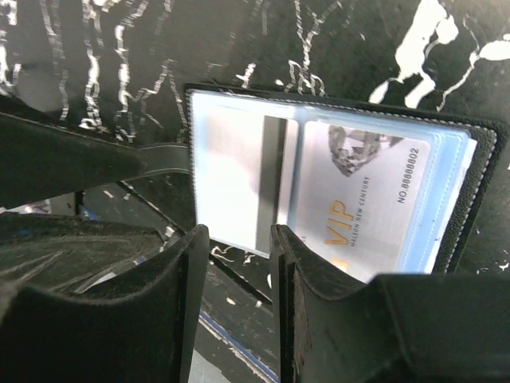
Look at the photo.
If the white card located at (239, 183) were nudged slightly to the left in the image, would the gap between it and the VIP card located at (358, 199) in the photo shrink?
no
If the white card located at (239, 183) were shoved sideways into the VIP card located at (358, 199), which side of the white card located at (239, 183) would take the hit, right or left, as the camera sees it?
right
